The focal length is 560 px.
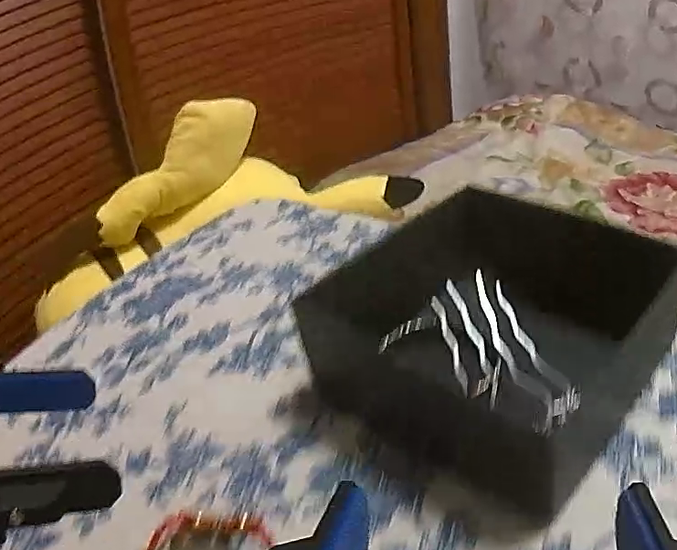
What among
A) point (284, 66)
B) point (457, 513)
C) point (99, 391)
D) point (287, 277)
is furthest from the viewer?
point (284, 66)

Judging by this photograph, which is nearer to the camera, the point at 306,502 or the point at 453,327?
the point at 306,502

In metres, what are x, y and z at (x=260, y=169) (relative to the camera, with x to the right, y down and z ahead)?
(-0.108, -0.141, 0.747)

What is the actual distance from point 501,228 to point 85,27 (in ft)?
2.659

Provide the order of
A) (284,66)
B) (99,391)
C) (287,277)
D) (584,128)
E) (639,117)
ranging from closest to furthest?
(99,391), (287,277), (284,66), (584,128), (639,117)

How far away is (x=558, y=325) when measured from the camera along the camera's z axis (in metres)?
0.273

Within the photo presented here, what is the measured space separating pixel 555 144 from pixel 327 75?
519 mm

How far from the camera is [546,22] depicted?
1.909m

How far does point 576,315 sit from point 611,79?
6.385 feet

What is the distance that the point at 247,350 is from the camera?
12.25 inches

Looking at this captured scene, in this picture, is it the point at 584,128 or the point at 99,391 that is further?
the point at 584,128

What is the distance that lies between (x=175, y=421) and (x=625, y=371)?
0.703 feet

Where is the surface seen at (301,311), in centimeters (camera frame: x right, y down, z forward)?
(-1.5, 1.4, 23.1)

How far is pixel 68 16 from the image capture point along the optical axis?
75.7cm

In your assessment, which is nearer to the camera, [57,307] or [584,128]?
[57,307]

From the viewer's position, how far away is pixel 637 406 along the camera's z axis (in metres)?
0.215

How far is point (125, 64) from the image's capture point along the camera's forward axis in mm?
822

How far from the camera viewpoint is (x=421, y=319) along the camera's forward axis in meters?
0.290

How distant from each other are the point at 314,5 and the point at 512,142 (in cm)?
52.3

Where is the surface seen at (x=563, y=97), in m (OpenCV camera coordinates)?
(0.544, -0.472, 1.312)

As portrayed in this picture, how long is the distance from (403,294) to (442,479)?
10.2 cm

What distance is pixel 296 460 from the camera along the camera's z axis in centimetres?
23.7

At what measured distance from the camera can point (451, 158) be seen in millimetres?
1113
